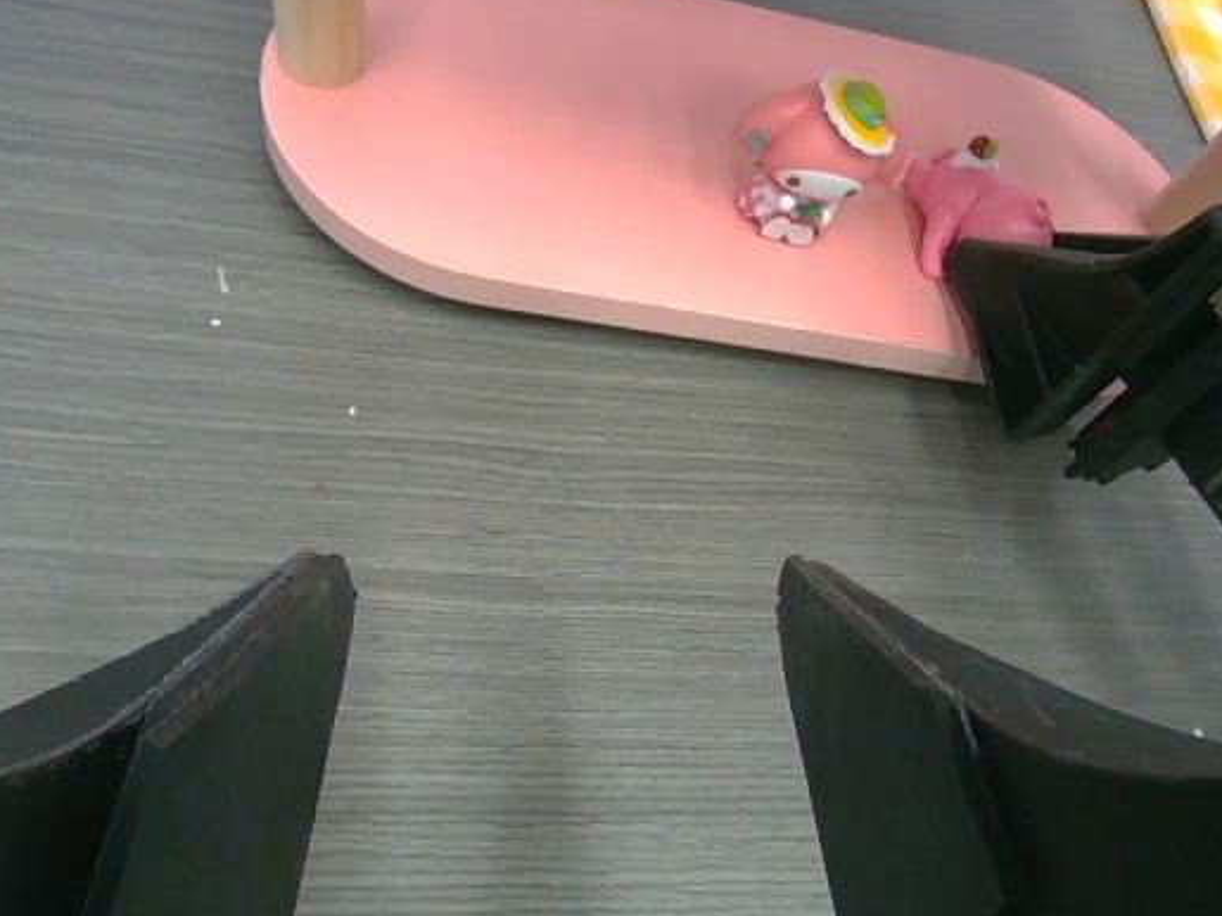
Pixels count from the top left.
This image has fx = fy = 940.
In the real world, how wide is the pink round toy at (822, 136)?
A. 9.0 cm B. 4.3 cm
B.
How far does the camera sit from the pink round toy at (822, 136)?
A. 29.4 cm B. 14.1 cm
A.
